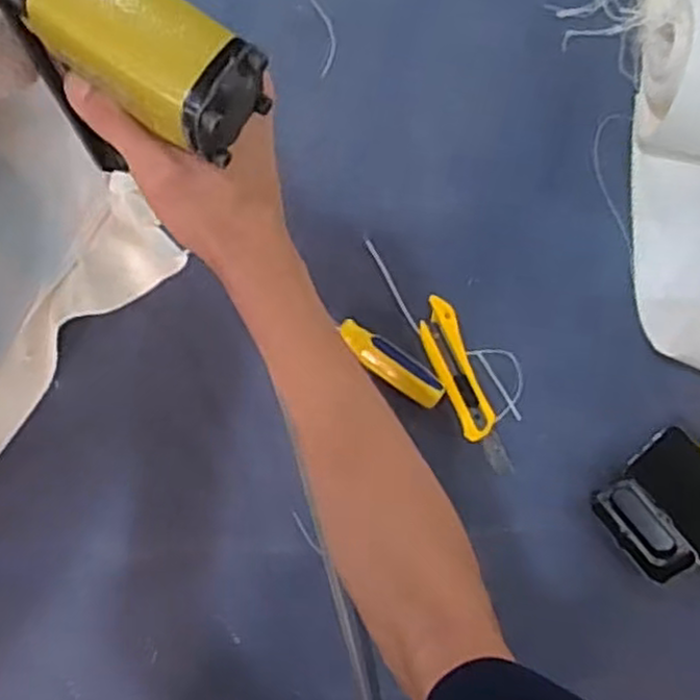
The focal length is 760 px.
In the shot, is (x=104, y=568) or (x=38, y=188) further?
(x=104, y=568)

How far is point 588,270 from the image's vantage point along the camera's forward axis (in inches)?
28.71

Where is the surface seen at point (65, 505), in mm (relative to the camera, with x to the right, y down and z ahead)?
(-259, 143, 687)

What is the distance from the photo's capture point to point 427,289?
72.5 cm

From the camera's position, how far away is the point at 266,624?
69.1 cm

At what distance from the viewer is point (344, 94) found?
735 millimetres

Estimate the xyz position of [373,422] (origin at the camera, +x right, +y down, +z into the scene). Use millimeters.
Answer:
(13, 40, 410)

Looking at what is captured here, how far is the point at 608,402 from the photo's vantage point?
721 mm

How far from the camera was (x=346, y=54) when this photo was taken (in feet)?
2.42

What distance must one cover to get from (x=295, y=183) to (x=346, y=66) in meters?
0.12

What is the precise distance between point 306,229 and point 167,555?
0.33 metres

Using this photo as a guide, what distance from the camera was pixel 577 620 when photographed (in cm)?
73.1

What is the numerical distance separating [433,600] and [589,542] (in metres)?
0.37

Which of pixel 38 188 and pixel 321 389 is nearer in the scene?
pixel 321 389

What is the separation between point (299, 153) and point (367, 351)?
7.67 inches

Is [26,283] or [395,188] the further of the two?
[395,188]

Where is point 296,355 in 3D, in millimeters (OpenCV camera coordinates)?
(-28, 4, 403)

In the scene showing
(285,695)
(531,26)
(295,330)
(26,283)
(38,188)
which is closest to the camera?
(295,330)

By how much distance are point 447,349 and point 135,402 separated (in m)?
0.29

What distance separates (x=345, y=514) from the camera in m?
0.41

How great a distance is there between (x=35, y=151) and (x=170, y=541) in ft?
1.18

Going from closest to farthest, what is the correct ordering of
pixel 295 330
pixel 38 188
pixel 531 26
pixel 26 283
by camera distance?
pixel 295 330, pixel 38 188, pixel 26 283, pixel 531 26

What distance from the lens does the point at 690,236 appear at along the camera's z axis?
0.72 metres
